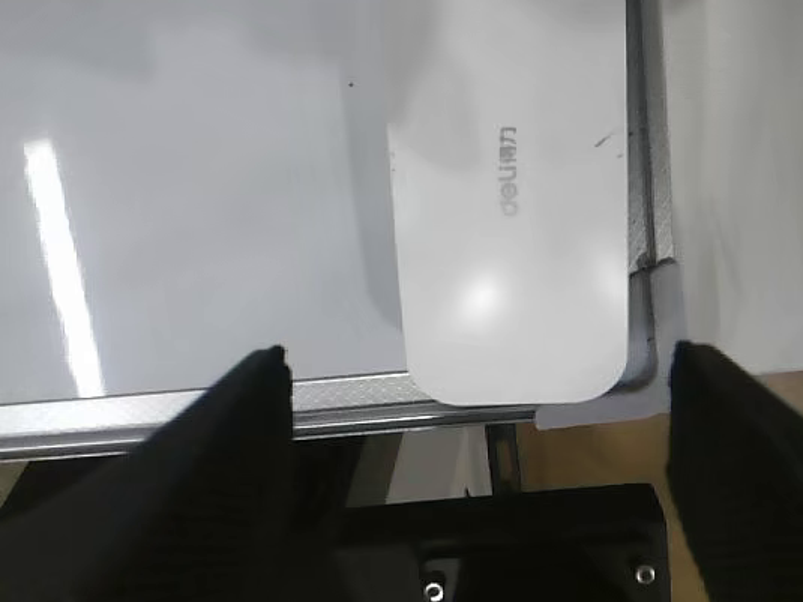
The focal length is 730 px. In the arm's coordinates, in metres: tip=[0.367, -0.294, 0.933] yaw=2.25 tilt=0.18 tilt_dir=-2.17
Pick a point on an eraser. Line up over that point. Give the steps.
Eraser: pixel (505, 155)
Going straight down, the gripper lands at: (486, 256)
Gap right in the picture ≈ 0.004 m
Gap up in the picture ≈ 0.027 m
Picture right, in the arm's axes = (cos(yaw), sin(yaw)) = (cos(2.25), sin(2.25)) = (-0.628, 0.778)
Picture up, in the arm's axes = (-sin(yaw), cos(yaw)) = (-0.778, -0.628)
Move = gap right · picture right + gap up · picture up = 0.004 · (-0.628, 0.778) + 0.027 · (-0.778, -0.628) = (-0.024, -0.014) m
Target = tip + move = (0.367, -0.294) + (-0.024, -0.014) = (0.343, -0.308) m
Distance to move = √((-0.024)² + (-0.014)²) = 0.028 m
Lined up before moving (within 0.02 m)? 0.028 ≥ 0.02, so no
